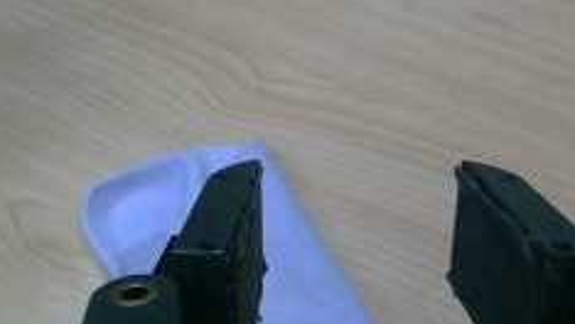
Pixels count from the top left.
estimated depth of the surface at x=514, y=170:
8.7 in
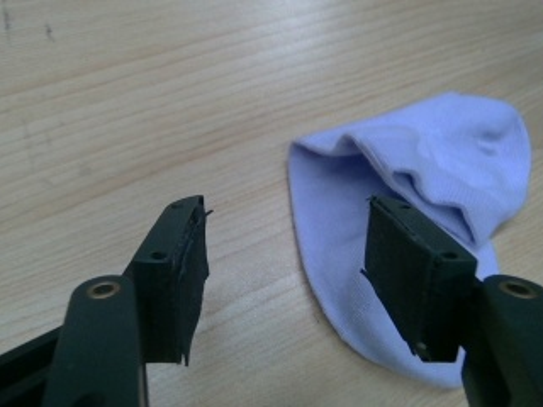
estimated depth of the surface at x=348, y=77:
8.0 in
